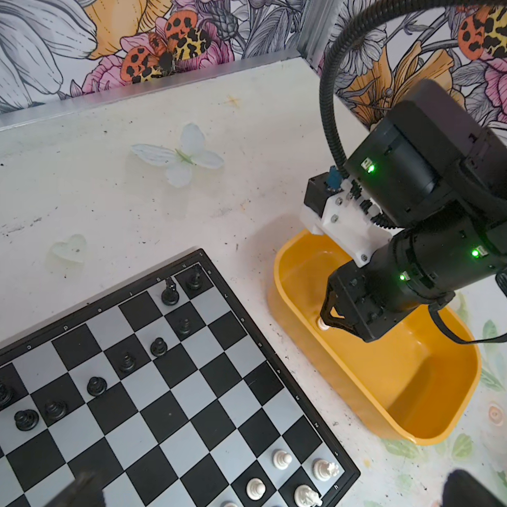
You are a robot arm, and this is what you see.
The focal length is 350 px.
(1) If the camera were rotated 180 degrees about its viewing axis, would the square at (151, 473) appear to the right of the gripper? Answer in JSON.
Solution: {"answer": "yes"}
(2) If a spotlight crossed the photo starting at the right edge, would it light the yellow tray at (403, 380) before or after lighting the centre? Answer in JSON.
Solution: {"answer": "before"}
